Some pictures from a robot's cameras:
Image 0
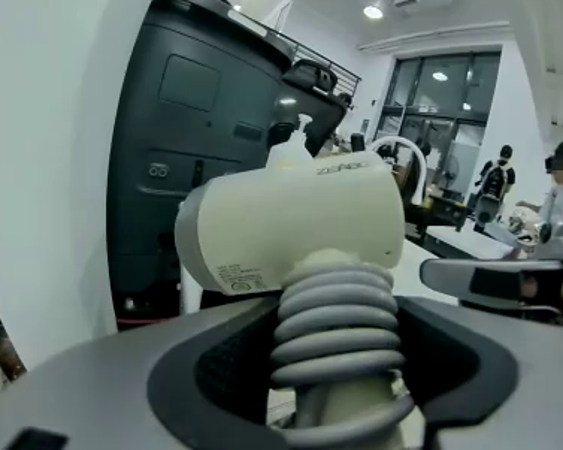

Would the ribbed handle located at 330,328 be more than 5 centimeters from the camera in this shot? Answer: Yes.
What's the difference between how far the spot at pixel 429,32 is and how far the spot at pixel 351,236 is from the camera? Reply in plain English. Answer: The spot at pixel 429,32 is more remote from the camera than the spot at pixel 351,236 by 315.5 centimeters.
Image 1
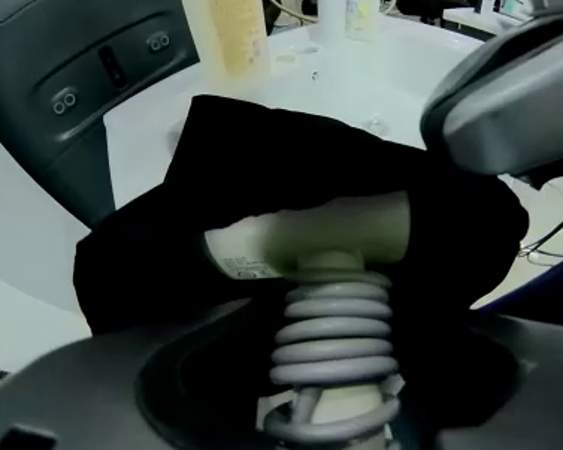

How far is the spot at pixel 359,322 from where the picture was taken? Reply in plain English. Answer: Measured from the camera, the spot at pixel 359,322 is 7.4 centimeters away.
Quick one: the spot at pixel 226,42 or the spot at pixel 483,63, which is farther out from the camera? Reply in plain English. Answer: Of the spot at pixel 483,63 and the spot at pixel 226,42, the one sitting further away is the spot at pixel 226,42.
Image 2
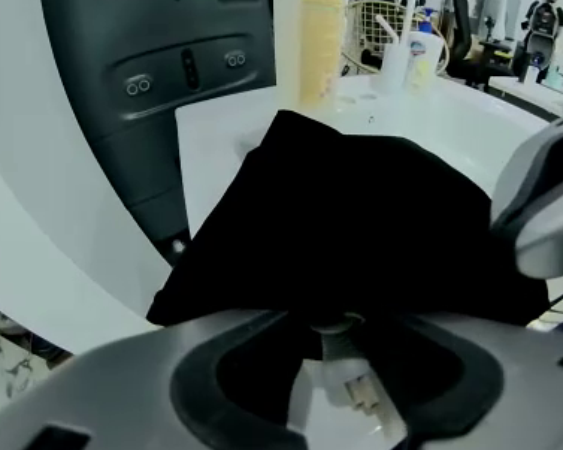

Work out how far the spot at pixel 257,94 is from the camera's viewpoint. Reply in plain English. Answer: From the lens, the spot at pixel 257,94 is about 38.2 centimeters away.
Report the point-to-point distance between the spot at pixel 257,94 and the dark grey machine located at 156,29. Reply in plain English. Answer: The spot at pixel 257,94 and the dark grey machine located at 156,29 sit about 25.6 centimeters from each other.
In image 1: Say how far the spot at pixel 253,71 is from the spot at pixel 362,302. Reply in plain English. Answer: The direct distance between the spot at pixel 253,71 and the spot at pixel 362,302 works out to 35.6 centimeters.
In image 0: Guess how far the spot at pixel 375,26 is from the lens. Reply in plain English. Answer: The camera sees the spot at pixel 375,26 at a depth of 445.0 centimeters.
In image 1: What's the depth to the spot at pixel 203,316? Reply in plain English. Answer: The estimated depth of the spot at pixel 203,316 from the camera is 7.8 centimeters.
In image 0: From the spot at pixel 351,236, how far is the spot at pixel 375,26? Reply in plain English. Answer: The distance from the spot at pixel 351,236 to the spot at pixel 375,26 is 745.5 centimeters.
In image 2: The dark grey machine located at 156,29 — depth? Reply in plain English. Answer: From the look of it, the dark grey machine located at 156,29 is 33.3 centimeters from the camera.
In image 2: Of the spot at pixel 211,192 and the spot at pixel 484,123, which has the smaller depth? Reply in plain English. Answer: Weighing the spot at pixel 211,192 against the spot at pixel 484,123 for camera distance, the nearer is the spot at pixel 211,192.
